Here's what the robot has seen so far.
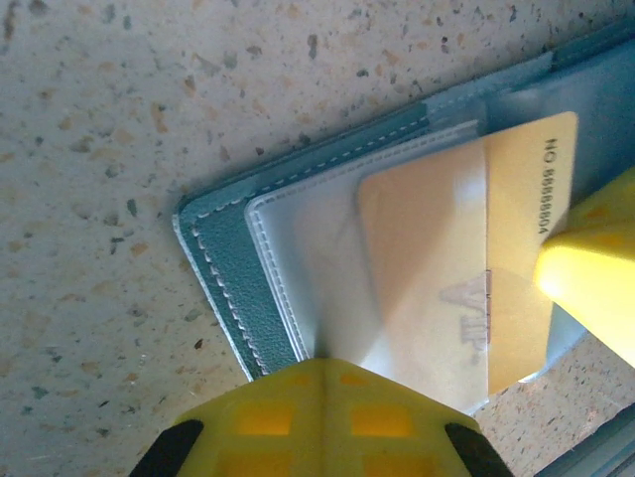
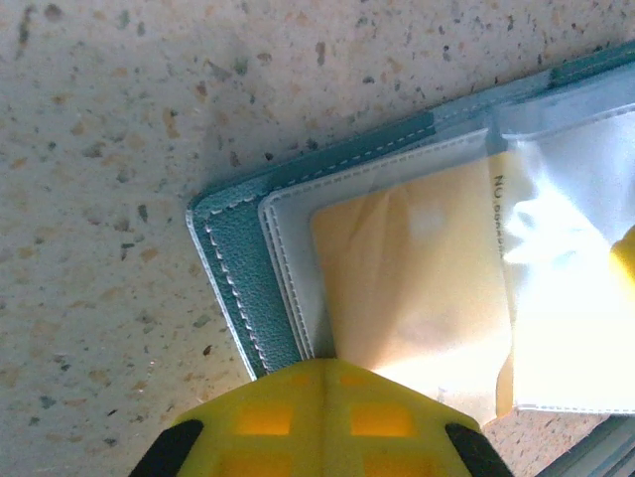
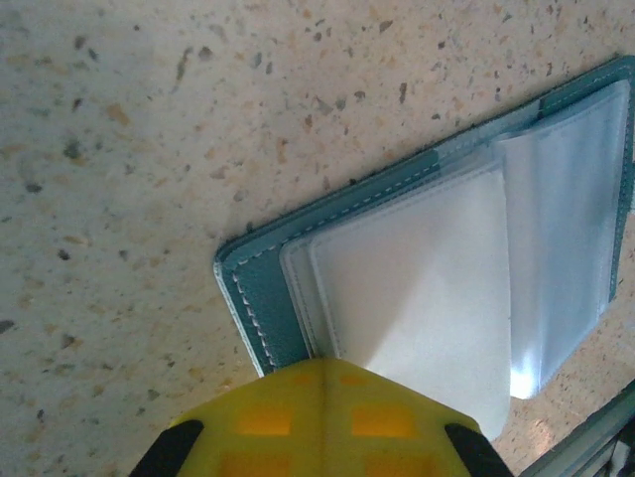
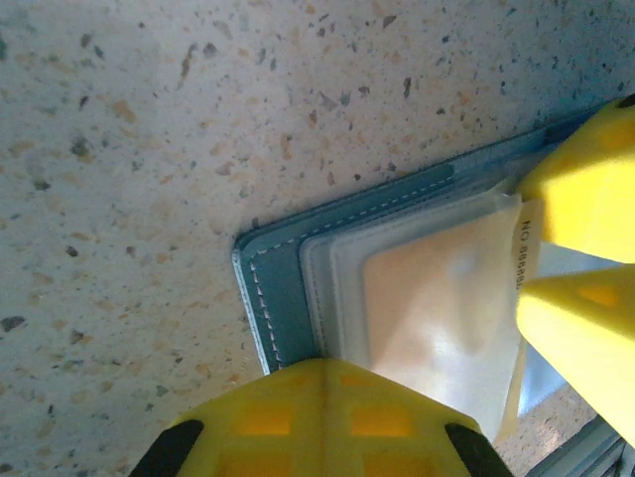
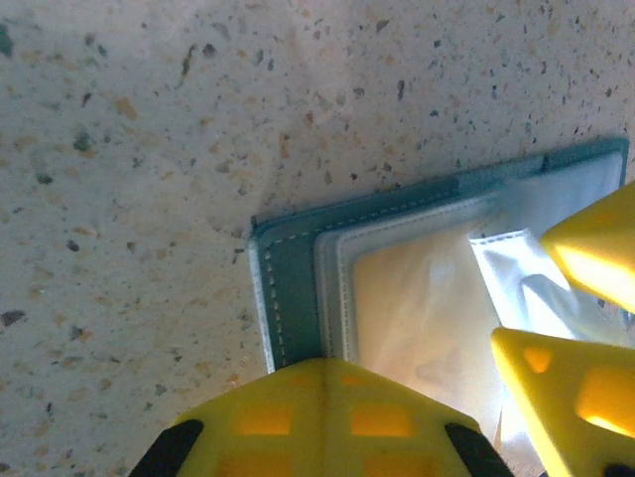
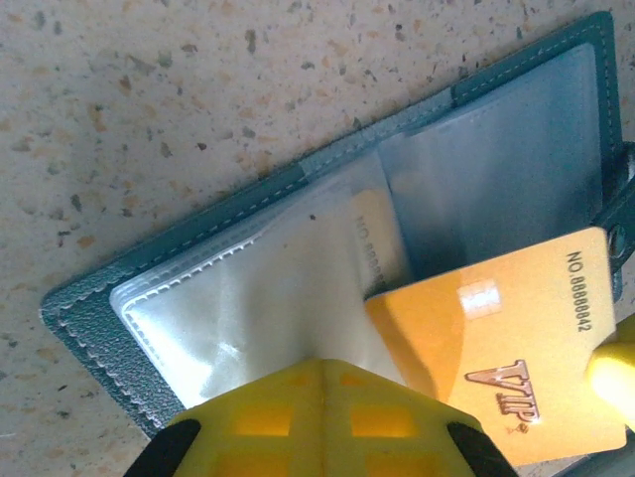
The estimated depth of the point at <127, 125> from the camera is 2.8 in.
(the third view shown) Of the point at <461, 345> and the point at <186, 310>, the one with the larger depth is the point at <461, 345>.
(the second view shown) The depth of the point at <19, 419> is 2.6 in.
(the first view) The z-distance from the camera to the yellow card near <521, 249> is 4.0 in.
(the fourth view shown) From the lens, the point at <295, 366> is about 3.4 in away.
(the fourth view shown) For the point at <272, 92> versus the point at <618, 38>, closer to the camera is the point at <272, 92>.
